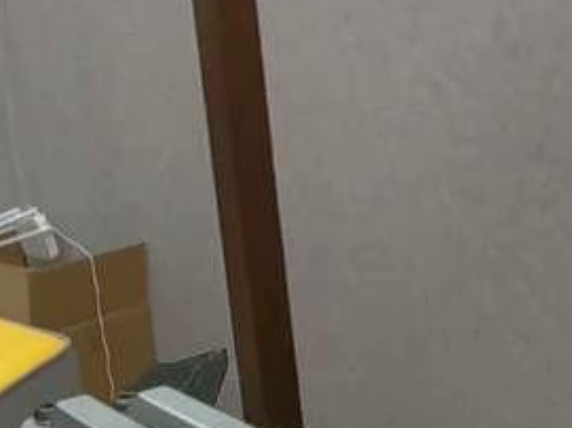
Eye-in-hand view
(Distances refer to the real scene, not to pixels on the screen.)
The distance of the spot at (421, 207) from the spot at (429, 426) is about 0.43 meters.
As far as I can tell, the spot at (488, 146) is 1.35 meters from the camera.
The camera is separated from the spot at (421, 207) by 1.48 meters.
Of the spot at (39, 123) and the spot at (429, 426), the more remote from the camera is the spot at (39, 123).
